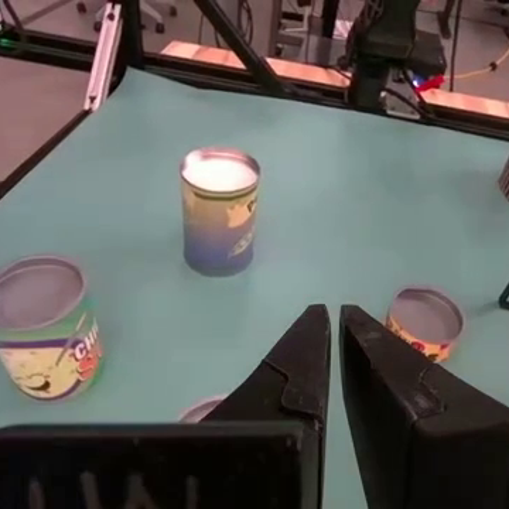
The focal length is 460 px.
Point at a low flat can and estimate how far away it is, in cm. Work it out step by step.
Position in the image: (426, 321)
Opposite edges: (394, 297), (456, 339)
Apparent span = sqrt((456 - 394)^2 + (339 - 297)^2) = 75 px
Real span: about 6.1 cm
Depth = focal length * real span / apparent span = 460 * 6.1 / 75 = 37.4 cm
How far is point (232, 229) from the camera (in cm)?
39.2
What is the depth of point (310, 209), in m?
0.518
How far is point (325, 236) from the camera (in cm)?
48.9
